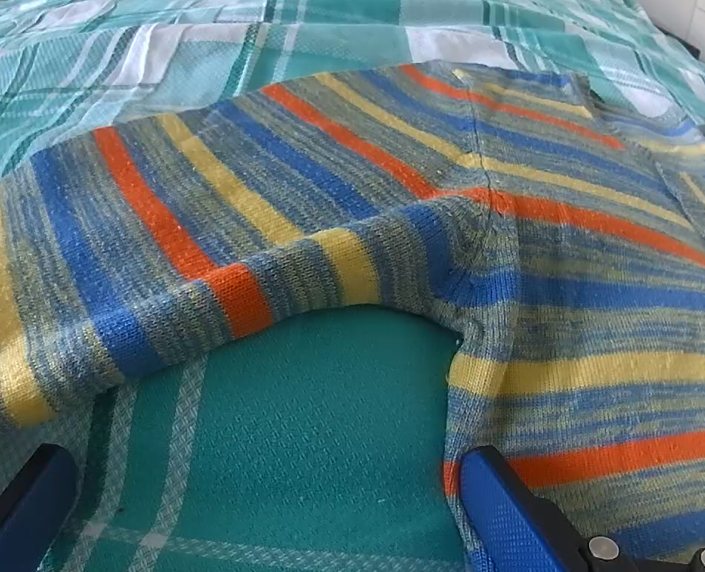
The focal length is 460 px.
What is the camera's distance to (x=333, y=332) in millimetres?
111

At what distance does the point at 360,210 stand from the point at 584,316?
0.244 ft

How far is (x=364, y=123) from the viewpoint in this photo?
0.176 metres

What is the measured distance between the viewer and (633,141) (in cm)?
21.7

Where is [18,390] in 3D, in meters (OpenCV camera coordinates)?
(-0.076, 0.023, 0.082)

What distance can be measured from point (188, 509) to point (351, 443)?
3.8cm

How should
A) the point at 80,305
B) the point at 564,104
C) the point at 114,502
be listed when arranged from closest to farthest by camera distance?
the point at 114,502, the point at 80,305, the point at 564,104

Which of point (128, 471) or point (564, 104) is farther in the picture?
point (564, 104)

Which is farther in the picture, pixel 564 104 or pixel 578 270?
pixel 564 104

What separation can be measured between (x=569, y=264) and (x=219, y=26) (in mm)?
220

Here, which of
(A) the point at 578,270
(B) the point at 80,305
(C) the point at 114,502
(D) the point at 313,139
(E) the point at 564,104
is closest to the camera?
(C) the point at 114,502

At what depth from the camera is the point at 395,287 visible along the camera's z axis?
4.57 inches

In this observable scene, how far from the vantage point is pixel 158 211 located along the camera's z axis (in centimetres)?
12.7

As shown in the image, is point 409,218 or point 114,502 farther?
point 409,218

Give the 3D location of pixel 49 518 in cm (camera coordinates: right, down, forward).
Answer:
(-6.0, 4.8, 6.9)

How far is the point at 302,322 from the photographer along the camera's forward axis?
0.111m

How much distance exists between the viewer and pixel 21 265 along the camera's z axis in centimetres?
10.8

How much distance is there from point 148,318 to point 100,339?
0.013 meters

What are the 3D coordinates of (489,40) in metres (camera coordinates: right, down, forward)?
(0.105, -0.174, 0.284)

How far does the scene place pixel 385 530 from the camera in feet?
0.277

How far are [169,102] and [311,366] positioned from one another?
145mm

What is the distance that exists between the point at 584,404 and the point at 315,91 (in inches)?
6.34

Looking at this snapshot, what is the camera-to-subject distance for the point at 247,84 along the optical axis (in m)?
0.195
